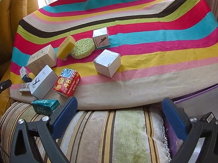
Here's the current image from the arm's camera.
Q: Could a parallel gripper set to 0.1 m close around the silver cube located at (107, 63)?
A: yes
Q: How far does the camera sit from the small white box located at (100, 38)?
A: 0.260 m
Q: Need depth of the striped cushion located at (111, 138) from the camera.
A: 0.119 m
